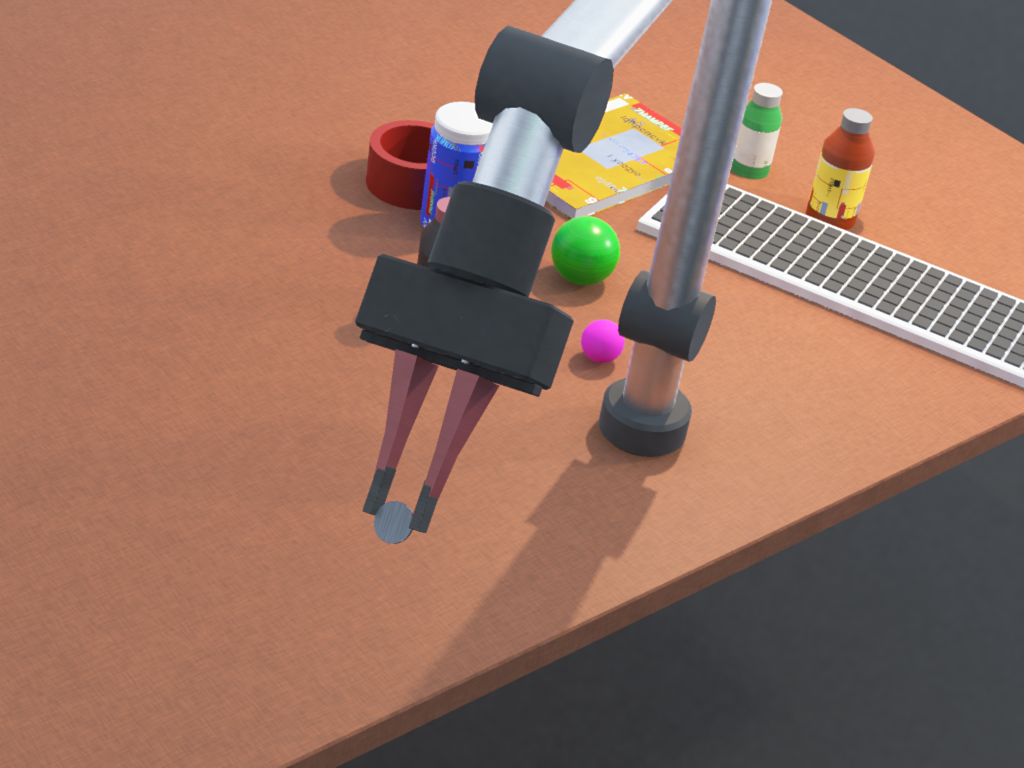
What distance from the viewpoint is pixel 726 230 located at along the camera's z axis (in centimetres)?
198.9

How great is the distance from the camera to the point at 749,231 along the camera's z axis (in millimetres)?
1994

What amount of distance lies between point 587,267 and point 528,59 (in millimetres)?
718

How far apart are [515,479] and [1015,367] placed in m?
0.530

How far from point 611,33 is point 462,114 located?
2.292ft

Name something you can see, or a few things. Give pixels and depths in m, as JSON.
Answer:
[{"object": "keyboard", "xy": [867, 282], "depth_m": 1.947}, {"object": "bottle", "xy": [758, 133], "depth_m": 2.081}]

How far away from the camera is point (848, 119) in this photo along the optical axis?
1.992 m

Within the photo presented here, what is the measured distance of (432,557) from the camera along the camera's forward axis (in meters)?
1.561

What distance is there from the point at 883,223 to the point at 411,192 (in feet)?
1.667

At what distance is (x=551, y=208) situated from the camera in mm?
2011

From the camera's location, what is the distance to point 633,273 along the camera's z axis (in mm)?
1933

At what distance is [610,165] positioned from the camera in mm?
2066

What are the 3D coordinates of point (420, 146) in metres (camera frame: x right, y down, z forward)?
(-0.095, -0.246, 2.028)

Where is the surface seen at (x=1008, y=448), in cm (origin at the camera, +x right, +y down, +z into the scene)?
(76.8, 10.0, 302.9)

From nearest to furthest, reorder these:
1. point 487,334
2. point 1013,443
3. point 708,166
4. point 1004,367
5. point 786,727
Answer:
1. point 487,334
2. point 708,166
3. point 1004,367
4. point 786,727
5. point 1013,443

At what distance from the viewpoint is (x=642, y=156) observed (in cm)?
209.0

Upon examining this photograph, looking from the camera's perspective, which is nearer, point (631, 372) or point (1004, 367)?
point (631, 372)

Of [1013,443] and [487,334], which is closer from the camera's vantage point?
[487,334]
